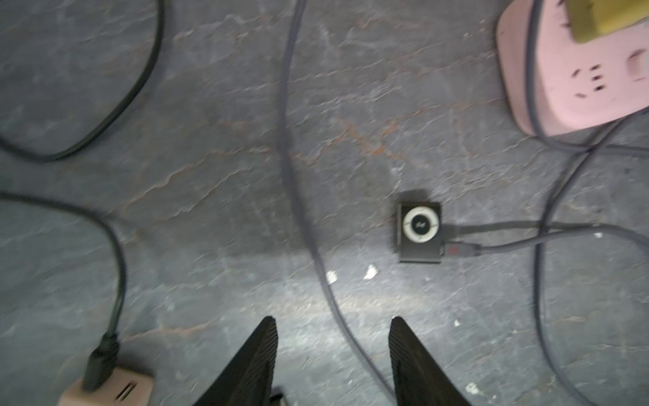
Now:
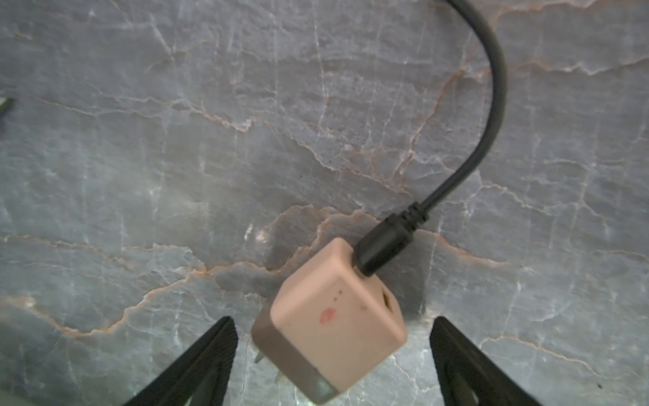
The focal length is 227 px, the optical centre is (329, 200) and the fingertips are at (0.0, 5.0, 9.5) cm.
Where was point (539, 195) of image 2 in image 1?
[201, 278]
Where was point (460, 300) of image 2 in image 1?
[197, 355]
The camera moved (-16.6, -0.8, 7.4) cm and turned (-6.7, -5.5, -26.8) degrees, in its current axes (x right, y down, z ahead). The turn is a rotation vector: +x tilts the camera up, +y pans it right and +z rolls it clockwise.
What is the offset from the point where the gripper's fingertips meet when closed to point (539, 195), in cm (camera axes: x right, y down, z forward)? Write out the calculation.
Match in image 1: (201, 278)
Lens distortion: small
Without the rotation = (201, 278) rotated by (6.7, 5.5, 26.8) degrees = (216, 191)
Parallax in x = 216 − 539 = -323 px
Pixels from centre = 216 − 329 = -113 px
Depth = (focal length × move right − pixels from centre × move ahead) / parallax = (227 × (-16.6) − (-113) × 7.4) / (-323) = (-3768.2 − (-836.2)) / (-323) = -2932 / (-323) = 9.1 cm
Right of the camera = (x − centre x) × depth / focal length = (539 − 329) × 9.1 / 227 = 8.4 cm
Down from the camera = (y − centre y) × depth / focal length = (195 − 200) × 9.1 / 227 = -0.2 cm
Offset = (right, down, depth) − fingertips = (8.4, -0.2, 9.1) − (0.0, 5.0, 9.5) = (8.4, -5.2, -0.4) cm
If I closed now, would that point be between the fingertips? no
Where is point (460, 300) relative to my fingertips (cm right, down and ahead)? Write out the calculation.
Match in image 1: (197, 355)
Lens distortion: small
Without the rotation = (197, 355) rotated by (6.7, 5.5, 26.8) degrees = (187, 251)
Parallax in x = 187 − 460 = -273 px
Pixels from centre = 187 − 329 = -142 px
Depth = (focal length × move right − pixels from centre × move ahead) / parallax = (227 × (-16.6) − (-142) × 7.4) / (-273) = (-3768.2 − (-1050.8)) / (-273) = -2717.4 / (-273) = 10.0 cm
Right of the camera ≈ 5.7 cm
Down from the camera ≈ 4.1 cm
Offset = (right, down, depth) − fingertips = (5.7, 4.1, 10.0) − (0.0, 5.0, 9.5) = (5.7, -0.9, 0.5) cm
If I closed now, would that point be between the fingertips? no
